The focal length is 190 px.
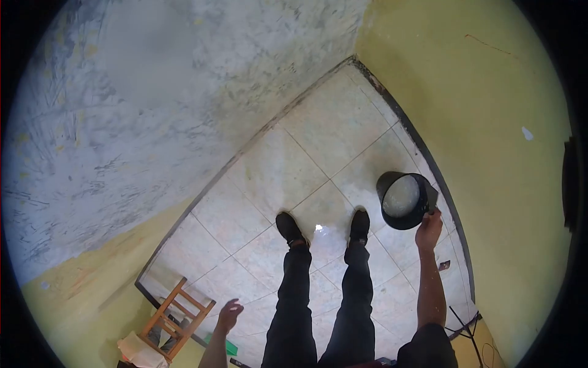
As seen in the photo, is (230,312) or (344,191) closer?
(230,312)

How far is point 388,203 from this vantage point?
2.339 feet

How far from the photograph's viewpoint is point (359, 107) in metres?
0.769

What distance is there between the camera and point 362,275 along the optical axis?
0.696m

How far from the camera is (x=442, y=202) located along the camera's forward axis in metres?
0.790

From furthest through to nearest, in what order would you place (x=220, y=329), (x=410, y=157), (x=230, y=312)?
1. (x=410, y=157)
2. (x=230, y=312)
3. (x=220, y=329)

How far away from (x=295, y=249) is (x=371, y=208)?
0.427 meters

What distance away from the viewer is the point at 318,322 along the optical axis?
3.783ft

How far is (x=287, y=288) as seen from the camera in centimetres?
68.5

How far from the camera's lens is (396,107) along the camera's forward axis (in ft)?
2.293

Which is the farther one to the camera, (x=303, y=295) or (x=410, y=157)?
(x=410, y=157)

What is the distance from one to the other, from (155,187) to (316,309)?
1.286m

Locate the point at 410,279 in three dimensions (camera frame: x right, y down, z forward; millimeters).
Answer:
(795, 628, 942)

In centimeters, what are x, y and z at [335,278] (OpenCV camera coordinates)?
(28.1, 57.5, 103.1)

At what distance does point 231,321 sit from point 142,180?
0.487 meters

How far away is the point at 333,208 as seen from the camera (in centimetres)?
92.6

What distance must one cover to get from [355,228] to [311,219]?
0.234 m

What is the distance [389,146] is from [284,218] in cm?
63.1

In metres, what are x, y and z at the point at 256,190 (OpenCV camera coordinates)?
(-0.174, 0.032, 0.965)

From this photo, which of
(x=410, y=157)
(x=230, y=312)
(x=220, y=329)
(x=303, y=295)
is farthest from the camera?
(x=410, y=157)

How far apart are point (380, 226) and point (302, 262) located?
0.452 m

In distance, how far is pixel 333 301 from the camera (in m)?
1.095

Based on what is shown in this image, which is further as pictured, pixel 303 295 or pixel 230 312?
pixel 303 295
